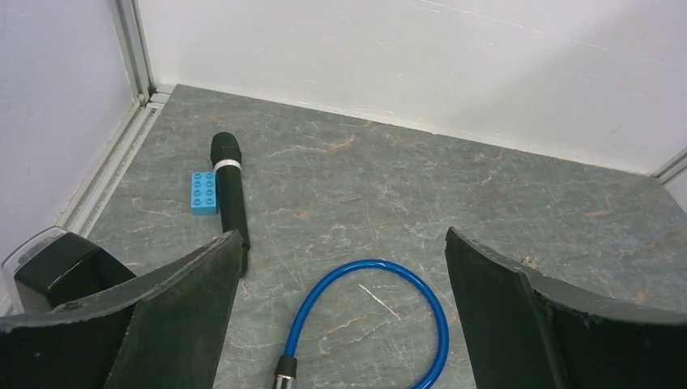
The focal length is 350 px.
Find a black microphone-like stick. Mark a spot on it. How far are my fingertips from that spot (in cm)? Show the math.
Where the fingertips would meet: at (344, 239), depth ≈ 14.9 cm
Black microphone-like stick: at (225, 151), depth ≈ 51.4 cm
Forward = object depth − fingertip depth = 51.4 − 14.9 = 36.5 cm
Right of the fingertips ≈ -17.9 cm
Down from the fingertips ≈ -8.3 cm
Straight-line distance = √(forward² + right² + down²) = √(36.5² + (-17.9)² + (-8.3)²) = 41.5 cm
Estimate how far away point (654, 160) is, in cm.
83.9
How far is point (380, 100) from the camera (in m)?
0.70
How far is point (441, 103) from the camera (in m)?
0.71
